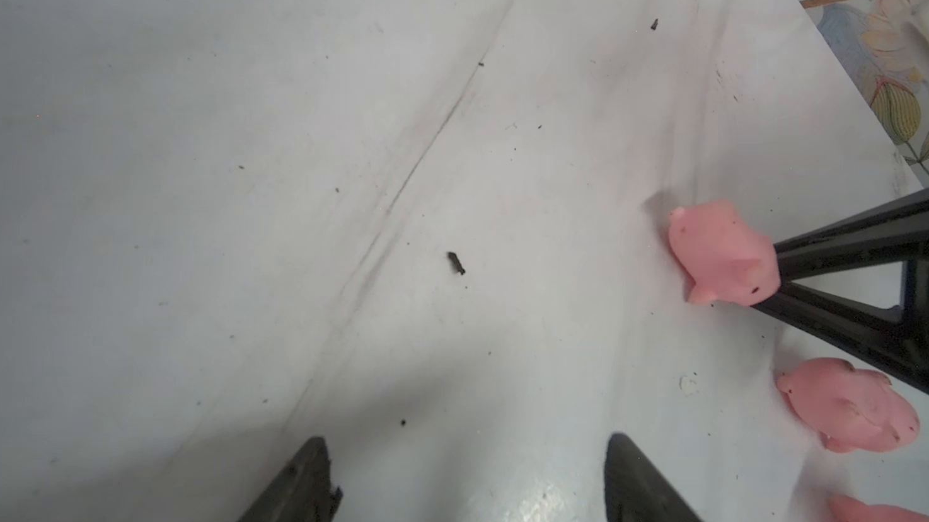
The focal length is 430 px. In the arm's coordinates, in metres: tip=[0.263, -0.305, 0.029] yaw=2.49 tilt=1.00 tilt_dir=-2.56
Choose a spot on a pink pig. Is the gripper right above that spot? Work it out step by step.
Pink pig: pixel (725, 255)
Spot straight below the gripper: (427, 461)
Error right in the image ≈ 0.119 m
Error up in the image ≈ 0.067 m
Image right, in the arm's axes = (cos(yaw), sin(yaw)) = (cos(2.49), sin(2.49)) = (-0.795, 0.606)
Image up, in the arm's axes = (-sin(yaw), cos(yaw)) = (-0.606, -0.795)
Move = error right × image right + error up × image up = 0.119 × (-0.795, 0.606) + 0.067 × (-0.606, -0.795) = (-0.135, 0.019) m
Target = tip + move = (0.263, -0.305) + (-0.135, 0.019) = (0.128, -0.286) m
Length of the move = √((-0.135)² + 0.019²) = 0.136 m
Lined up (within 0.02 m)? 0.136 ≥ 0.02, so no
